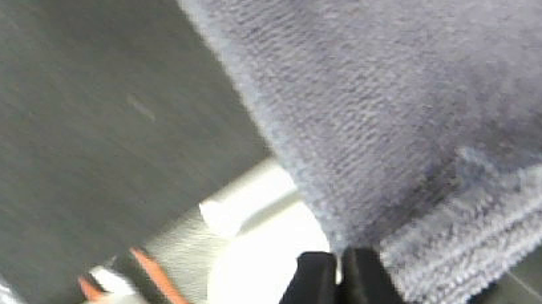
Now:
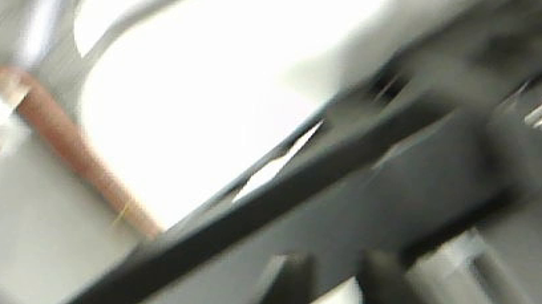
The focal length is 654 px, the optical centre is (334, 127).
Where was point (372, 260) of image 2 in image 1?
on the gripper
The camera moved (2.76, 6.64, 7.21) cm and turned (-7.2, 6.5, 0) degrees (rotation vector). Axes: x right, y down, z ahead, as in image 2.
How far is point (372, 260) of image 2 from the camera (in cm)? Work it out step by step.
In image 1: it moves with the camera, so can't triangulate
Estimated depth ≈ 11.2 cm
